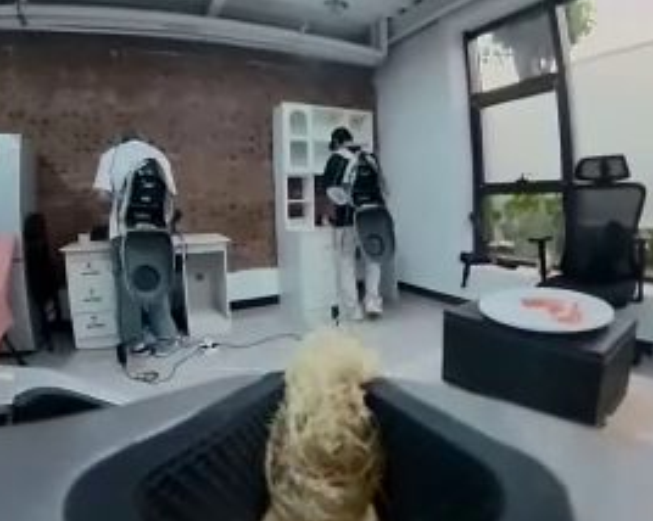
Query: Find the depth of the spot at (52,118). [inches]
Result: ~98.7 inches
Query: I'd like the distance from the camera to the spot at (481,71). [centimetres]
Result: ~302.9 centimetres
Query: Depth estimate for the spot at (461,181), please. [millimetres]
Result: ~3227 millimetres
